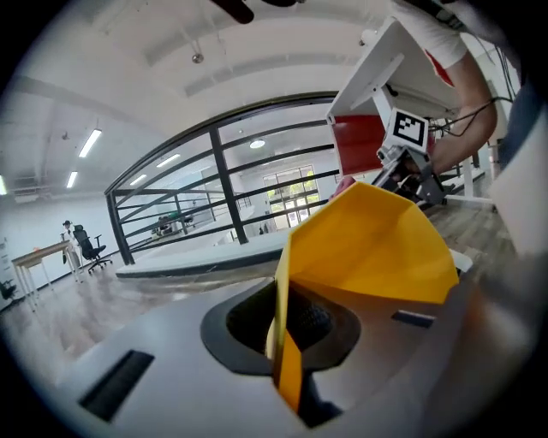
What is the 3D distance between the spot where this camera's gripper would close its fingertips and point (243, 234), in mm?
783

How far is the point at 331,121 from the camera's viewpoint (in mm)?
597

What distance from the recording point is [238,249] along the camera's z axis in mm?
820

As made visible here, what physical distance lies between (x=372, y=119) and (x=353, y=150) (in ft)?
0.908

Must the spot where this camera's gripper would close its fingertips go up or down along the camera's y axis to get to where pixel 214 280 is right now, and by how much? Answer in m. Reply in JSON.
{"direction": "down", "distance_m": 0.326}

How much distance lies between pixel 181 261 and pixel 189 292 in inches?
14.63

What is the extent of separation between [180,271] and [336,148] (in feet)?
4.274

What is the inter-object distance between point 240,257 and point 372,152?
103.4 centimetres

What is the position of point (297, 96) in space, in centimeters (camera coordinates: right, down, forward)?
(15.9, -79.8, 67.8)

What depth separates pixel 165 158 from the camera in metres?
3.765

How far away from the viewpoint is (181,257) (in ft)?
3.010

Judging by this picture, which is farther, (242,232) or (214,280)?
(242,232)

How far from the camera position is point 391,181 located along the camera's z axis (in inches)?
6.24

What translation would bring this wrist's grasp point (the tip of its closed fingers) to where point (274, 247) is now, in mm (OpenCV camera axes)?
(-5, 140, 632)

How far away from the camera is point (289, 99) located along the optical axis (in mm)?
686

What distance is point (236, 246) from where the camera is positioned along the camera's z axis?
869 millimetres

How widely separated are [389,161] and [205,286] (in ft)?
2.910

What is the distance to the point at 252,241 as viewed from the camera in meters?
0.885

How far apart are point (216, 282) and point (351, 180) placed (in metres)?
0.762

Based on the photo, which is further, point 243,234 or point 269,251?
point 243,234

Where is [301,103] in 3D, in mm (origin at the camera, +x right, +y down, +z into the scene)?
(190, -761, 706)

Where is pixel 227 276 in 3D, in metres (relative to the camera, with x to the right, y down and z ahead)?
(-0.266, 0.355, 0.672)

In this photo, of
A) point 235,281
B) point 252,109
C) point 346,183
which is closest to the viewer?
point 346,183

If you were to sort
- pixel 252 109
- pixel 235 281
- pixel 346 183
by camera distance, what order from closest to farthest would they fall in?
pixel 346 183, pixel 235 281, pixel 252 109

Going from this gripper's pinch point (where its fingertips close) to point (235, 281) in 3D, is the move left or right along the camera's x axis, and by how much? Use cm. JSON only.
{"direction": "left", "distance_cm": 20.4}

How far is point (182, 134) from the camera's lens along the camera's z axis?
0.726 meters

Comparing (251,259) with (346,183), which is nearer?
(346,183)
